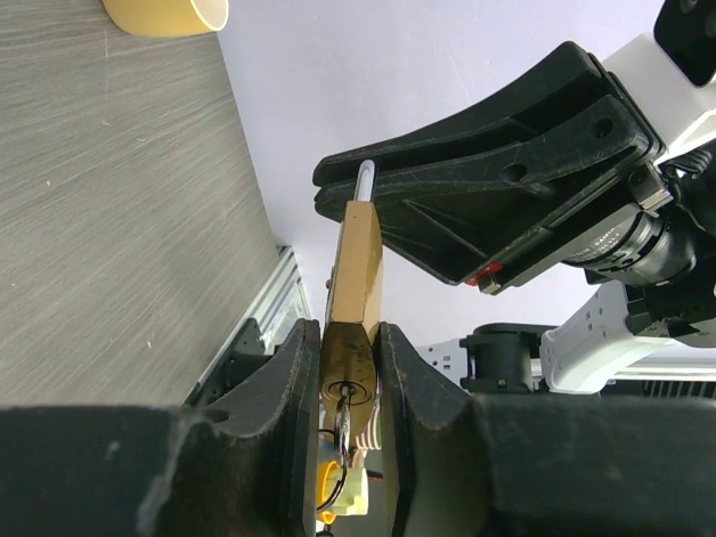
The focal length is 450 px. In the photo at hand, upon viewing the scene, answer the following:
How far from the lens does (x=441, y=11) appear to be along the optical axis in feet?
2.055

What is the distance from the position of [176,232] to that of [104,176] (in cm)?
11.9

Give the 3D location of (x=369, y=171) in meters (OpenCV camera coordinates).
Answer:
(0.005, -0.040, 0.184)

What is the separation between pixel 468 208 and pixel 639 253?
11.2cm

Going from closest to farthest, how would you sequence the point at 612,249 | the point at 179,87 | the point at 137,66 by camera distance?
the point at 612,249, the point at 137,66, the point at 179,87

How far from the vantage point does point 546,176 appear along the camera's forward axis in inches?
6.63

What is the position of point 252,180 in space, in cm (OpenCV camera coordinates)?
(-17.5, -14.6, 74.6)

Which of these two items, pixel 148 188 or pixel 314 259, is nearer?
pixel 148 188

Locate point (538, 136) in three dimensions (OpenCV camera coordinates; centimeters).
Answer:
(7.5, -5.5, 18.6)

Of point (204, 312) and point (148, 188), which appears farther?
point (204, 312)

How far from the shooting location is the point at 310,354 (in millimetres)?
116

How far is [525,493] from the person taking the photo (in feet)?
0.115

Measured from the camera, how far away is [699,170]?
225 millimetres

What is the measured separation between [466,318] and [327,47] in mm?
549

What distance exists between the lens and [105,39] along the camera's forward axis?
44.8cm

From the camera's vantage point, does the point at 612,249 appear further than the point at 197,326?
No

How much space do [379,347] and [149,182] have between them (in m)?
0.457

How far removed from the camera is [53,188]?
38.5 cm

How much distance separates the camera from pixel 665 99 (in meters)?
0.171

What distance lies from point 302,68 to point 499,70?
0.299 meters

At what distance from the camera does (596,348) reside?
0.402m

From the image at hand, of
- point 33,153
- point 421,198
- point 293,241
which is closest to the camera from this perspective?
point 421,198

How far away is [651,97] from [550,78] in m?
0.039
